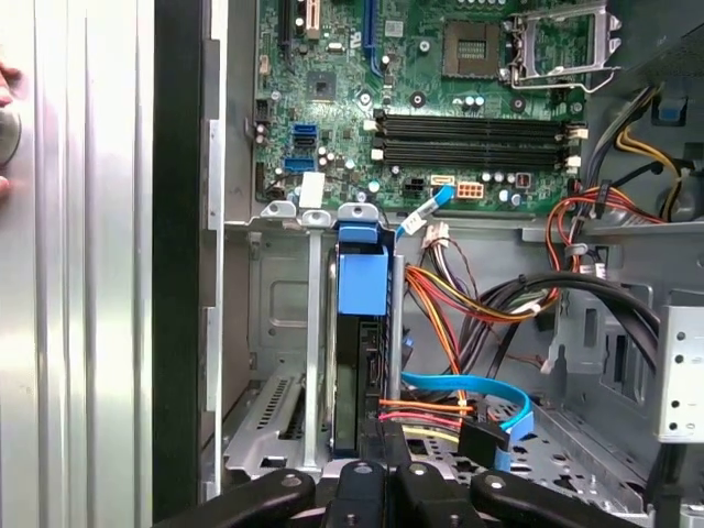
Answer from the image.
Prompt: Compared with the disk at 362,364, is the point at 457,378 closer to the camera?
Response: no

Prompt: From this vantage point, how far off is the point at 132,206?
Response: 34.4 cm, roughly.

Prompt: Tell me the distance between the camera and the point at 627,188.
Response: 33.8 cm or so.

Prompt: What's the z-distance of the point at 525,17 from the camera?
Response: I'd estimate 31.6 cm.

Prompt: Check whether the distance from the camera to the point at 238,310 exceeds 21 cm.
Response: yes

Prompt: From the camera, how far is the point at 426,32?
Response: The point at 426,32 sits about 32.1 cm away.

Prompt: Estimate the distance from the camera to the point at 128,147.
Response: 34.1 cm, roughly.

